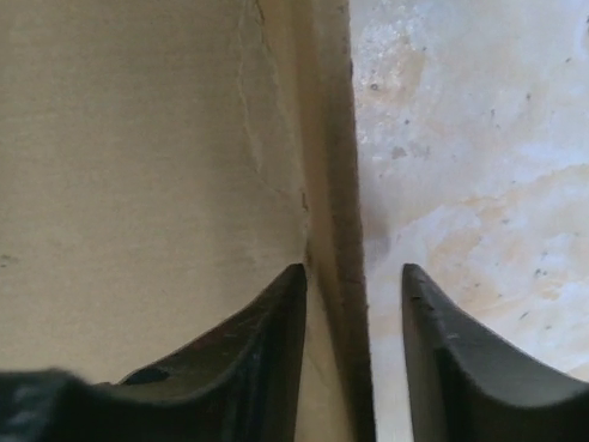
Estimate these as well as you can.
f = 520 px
The distance between the camera and the spot at pixel (126, 330) comes out to 0.16 m.
From the viewpoint of this photo, the spot at pixel (457, 423) is 0.07 m away.
The camera sees the spot at pixel (97, 199) at a depth of 0.14 m.
The distance between the lens and the spot at pixel (18, 49) is 0.12 m.
